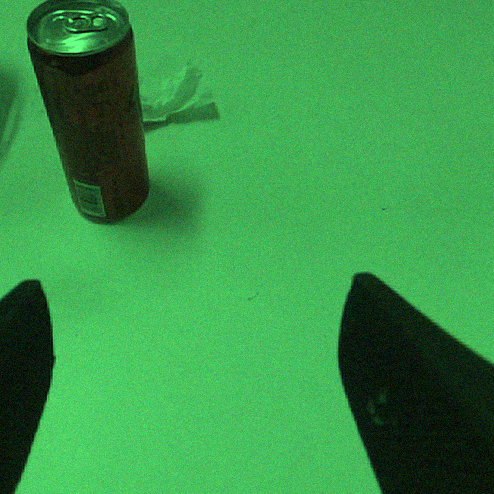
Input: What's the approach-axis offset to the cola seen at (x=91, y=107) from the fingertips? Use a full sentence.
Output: In the pointing direction, the distance still to close between the jaws and the cola seen at (x=91, y=107) is 8.2 inches.
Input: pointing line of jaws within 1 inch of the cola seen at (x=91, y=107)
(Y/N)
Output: N.
